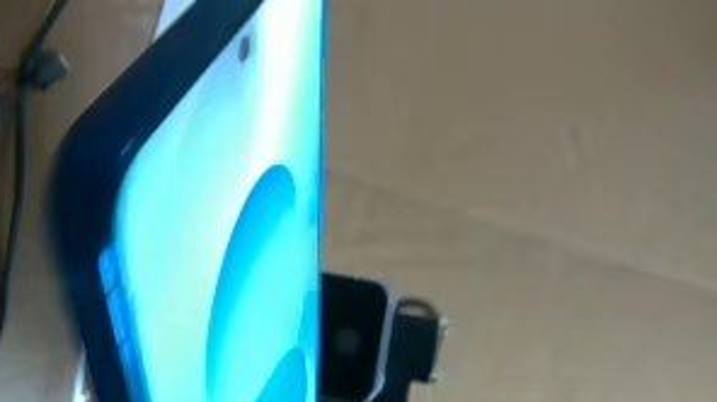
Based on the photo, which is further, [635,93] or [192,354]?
[635,93]

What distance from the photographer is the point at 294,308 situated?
0.503ft

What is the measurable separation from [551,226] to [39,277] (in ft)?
2.111

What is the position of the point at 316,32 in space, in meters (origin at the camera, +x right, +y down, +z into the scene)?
(-0.007, -0.027, 0.129)

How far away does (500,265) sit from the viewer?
96.3cm

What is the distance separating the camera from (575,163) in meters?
0.953

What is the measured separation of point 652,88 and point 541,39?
0.460 ft

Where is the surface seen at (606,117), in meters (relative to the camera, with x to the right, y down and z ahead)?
(0.290, -0.097, 0.948)

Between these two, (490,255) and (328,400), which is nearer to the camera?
(328,400)

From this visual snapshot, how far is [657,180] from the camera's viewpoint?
94.2 centimetres

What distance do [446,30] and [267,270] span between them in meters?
0.871

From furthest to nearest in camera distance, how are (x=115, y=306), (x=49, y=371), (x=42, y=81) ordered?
(x=49, y=371), (x=42, y=81), (x=115, y=306)

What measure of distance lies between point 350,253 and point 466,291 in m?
0.150

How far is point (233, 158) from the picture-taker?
10.3 centimetres

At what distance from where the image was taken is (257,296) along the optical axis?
126mm

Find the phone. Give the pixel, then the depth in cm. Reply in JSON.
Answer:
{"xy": [241, 243], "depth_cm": 11.3}

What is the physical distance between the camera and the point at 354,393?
253 millimetres

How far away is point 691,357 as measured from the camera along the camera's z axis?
3.078ft
